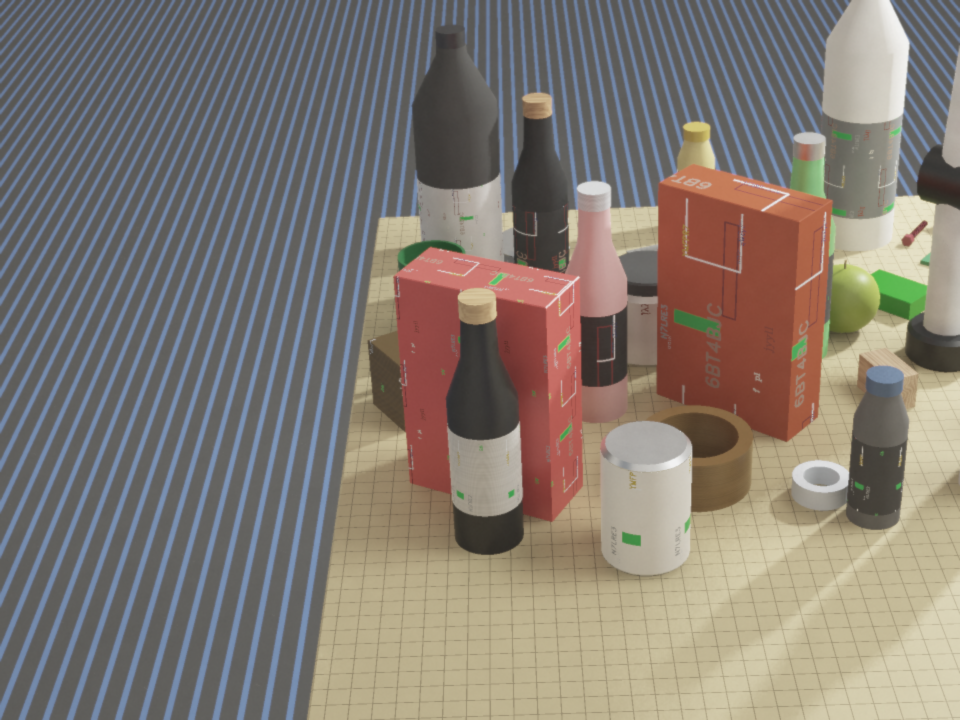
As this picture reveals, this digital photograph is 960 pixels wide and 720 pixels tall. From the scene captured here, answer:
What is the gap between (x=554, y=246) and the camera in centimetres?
171.8

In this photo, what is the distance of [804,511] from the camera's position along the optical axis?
140.0 cm

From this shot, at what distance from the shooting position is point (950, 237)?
153.9 cm

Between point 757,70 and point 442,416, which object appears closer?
point 442,416

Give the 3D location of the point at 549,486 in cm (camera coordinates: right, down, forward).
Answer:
(6.0, 10.9, 138.5)

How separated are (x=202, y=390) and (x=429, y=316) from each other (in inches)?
73.69

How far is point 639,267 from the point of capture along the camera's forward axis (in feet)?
5.301

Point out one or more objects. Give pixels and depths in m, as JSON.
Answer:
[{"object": "box", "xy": [524, 352], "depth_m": 1.331}, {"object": "can", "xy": [645, 498], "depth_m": 1.287}]

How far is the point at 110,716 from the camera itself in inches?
92.38

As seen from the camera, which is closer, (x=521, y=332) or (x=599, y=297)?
(x=521, y=332)

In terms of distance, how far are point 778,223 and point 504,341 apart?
26.9 cm

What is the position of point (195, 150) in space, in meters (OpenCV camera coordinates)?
(-0.756, -0.557, 4.280)

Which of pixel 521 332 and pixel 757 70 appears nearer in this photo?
pixel 521 332

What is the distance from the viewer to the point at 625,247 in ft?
6.161

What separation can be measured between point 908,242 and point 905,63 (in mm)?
210

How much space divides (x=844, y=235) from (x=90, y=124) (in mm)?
3091

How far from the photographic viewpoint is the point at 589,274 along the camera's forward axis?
147.3 cm

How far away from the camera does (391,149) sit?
4.222 meters
